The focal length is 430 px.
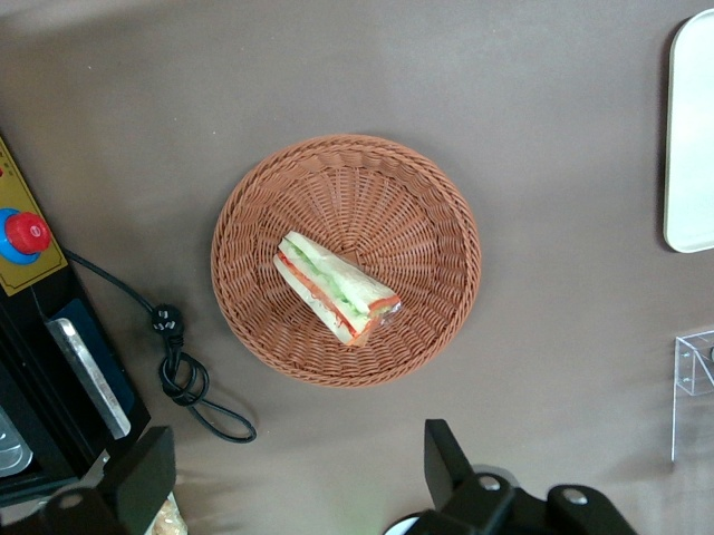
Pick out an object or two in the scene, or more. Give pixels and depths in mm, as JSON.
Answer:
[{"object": "triangular pale-bread sandwich", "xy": [335, 287], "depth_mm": 437}]

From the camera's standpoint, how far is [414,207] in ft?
1.62

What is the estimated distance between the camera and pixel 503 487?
0.340ft

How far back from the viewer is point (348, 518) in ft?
2.20

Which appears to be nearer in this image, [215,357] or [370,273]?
[370,273]

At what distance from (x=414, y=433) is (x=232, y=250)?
36.5cm

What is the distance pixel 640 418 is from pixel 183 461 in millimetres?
667

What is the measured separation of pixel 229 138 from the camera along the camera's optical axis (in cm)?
47.3

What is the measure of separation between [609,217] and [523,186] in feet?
0.39

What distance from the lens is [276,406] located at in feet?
1.95

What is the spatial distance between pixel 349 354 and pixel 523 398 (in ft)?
0.86

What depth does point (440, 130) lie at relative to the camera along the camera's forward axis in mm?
479

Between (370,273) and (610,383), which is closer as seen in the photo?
(370,273)

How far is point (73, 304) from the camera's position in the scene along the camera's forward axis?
485 mm

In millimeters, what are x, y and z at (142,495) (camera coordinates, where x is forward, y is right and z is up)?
(119, -60, -62)

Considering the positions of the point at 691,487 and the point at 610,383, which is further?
the point at 691,487

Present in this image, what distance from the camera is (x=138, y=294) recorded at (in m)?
0.53

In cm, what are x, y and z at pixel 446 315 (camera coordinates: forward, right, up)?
(50.7, 10.2, -5.0)
